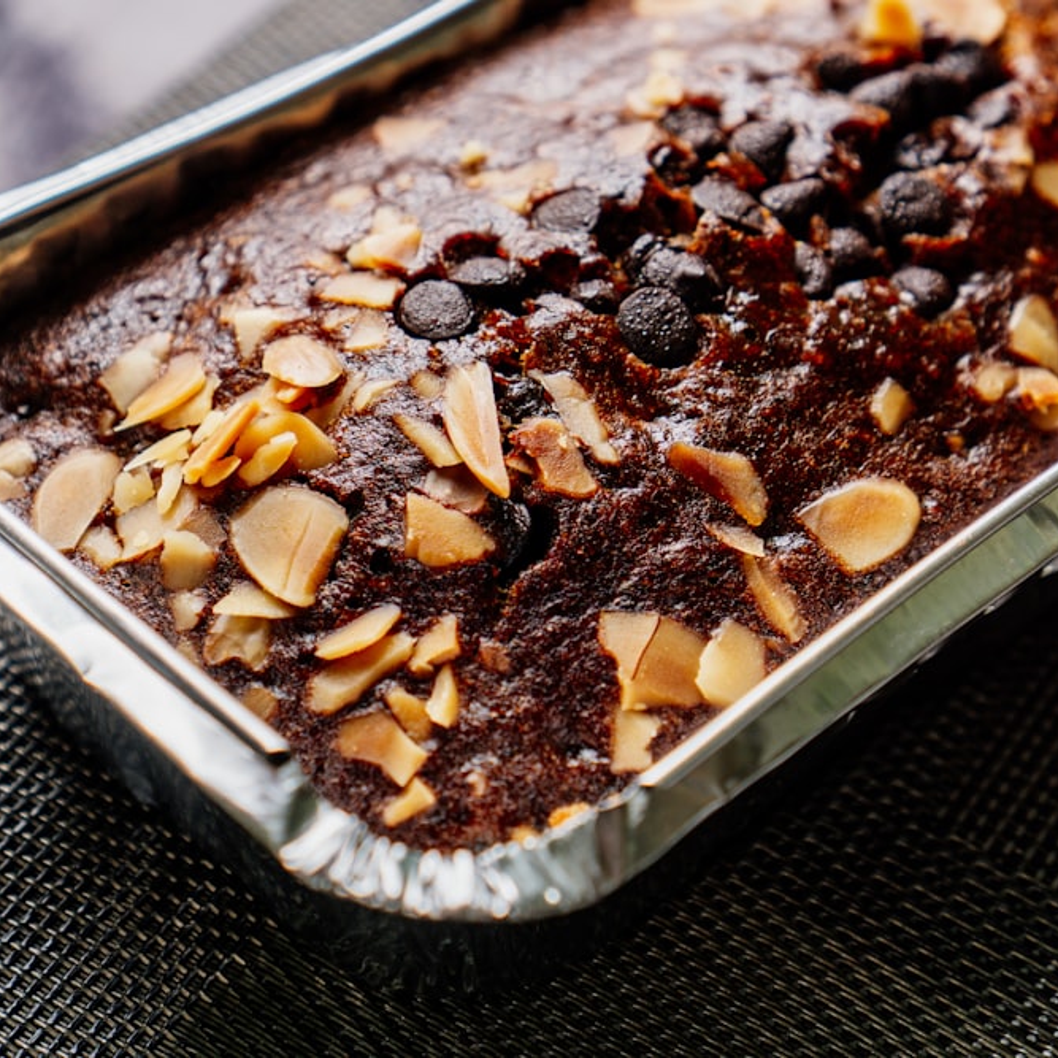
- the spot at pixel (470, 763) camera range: 241mm.
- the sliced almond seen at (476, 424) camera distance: 251mm.
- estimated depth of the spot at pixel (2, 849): 266mm.
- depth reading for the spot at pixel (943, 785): 276mm.
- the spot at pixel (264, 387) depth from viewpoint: 257mm.
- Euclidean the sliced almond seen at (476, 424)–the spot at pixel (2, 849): 77mm.
